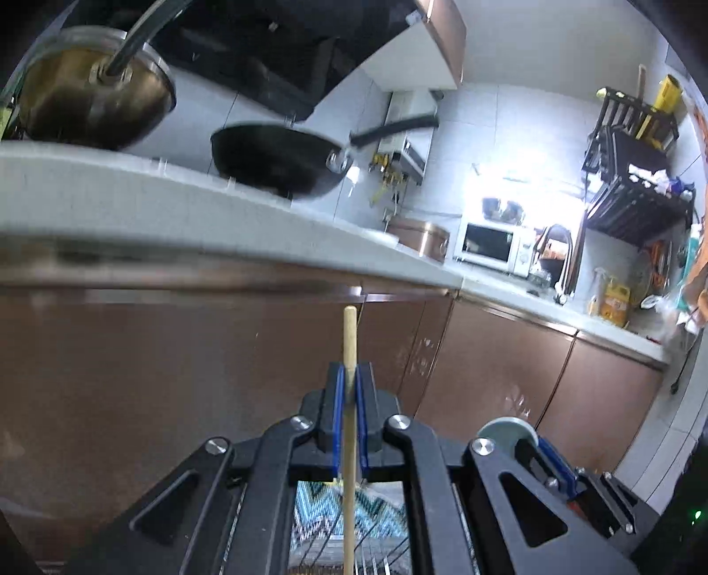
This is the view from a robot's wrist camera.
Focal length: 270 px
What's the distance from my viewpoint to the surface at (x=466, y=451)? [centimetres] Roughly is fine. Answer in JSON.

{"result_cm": 7}

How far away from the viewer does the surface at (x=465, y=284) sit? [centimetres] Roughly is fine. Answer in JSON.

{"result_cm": 86}

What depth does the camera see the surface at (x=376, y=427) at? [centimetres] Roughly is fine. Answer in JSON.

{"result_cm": 8}

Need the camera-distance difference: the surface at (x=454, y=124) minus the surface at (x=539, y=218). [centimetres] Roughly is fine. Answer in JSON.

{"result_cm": 22}

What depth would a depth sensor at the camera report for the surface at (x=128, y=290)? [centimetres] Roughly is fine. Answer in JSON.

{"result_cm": 13}

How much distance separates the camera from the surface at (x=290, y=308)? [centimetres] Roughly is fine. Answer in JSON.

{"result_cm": 26}

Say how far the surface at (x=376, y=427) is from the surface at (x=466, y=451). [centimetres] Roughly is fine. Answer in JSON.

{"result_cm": 3}

